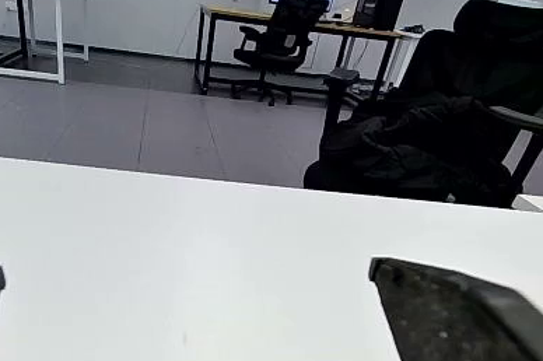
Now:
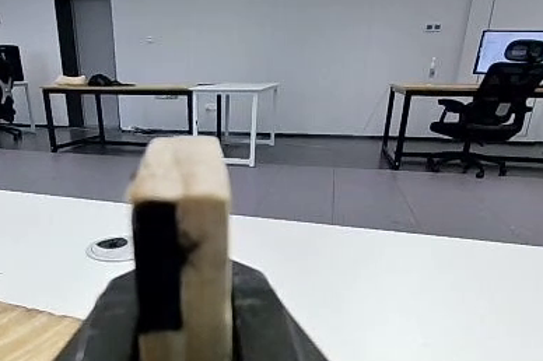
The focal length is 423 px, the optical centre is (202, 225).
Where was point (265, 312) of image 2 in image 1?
on the gripper
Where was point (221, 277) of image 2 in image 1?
moved
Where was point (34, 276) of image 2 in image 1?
out of view
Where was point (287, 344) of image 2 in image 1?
on the gripper
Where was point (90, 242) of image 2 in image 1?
out of view
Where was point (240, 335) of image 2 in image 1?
on the gripper
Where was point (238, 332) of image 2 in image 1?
on the gripper
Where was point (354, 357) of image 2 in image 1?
out of view
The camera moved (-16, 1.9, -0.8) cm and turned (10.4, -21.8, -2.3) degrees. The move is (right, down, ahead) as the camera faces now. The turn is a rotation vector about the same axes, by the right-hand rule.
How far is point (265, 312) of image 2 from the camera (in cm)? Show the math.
Match in image 1: it moves with the camera, so can't triangulate
Depth by eye ≈ 6.8 cm
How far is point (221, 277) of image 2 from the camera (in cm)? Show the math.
Match in image 1: it moved, so can't triangulate
Depth by eye ≈ 5.9 cm
